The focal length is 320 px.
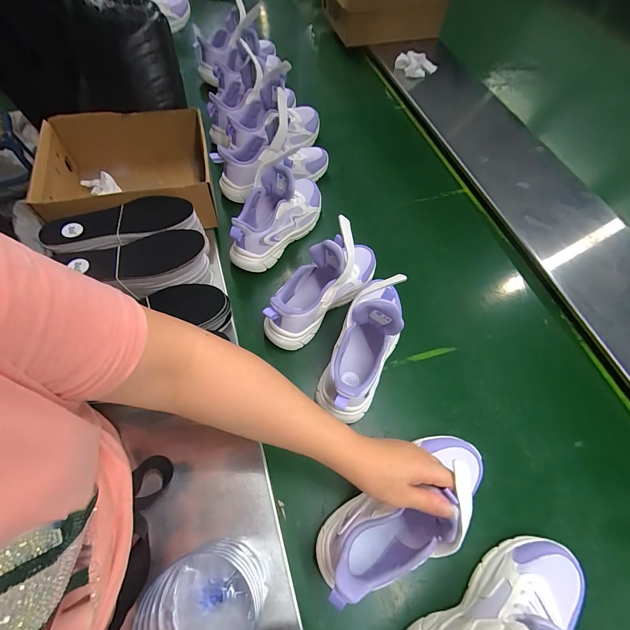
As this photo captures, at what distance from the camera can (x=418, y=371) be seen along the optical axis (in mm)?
509

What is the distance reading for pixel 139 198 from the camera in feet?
1.62

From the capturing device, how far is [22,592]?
16.0 cm

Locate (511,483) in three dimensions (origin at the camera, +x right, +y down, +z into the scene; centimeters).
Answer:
(26.9, 23.0, 43.1)

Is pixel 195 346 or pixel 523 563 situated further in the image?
pixel 523 563

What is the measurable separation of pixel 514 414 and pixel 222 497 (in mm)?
432

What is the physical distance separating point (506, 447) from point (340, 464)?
0.30 metres

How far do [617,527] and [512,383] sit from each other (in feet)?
0.69

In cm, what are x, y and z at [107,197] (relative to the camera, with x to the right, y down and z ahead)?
(-32.1, -18.1, 48.8)

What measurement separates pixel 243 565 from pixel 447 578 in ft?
0.81

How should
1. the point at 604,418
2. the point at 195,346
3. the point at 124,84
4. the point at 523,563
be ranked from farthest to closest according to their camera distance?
the point at 124,84
the point at 604,418
the point at 523,563
the point at 195,346

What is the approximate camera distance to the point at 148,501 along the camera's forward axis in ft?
1.11

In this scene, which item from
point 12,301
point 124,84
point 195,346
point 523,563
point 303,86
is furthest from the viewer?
point 303,86

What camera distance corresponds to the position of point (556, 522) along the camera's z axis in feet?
1.35

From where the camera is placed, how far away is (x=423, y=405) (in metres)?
0.48

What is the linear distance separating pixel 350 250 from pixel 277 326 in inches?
6.10

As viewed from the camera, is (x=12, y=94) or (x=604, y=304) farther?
(x=12, y=94)

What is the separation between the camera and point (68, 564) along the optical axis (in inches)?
7.28

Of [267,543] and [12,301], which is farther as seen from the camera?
[267,543]

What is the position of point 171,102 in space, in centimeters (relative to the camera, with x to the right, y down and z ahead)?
(-27.1, -40.2, 59.9)

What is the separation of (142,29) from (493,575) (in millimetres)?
951

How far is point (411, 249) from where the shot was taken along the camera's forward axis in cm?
61.2

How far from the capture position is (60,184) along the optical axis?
0.56m
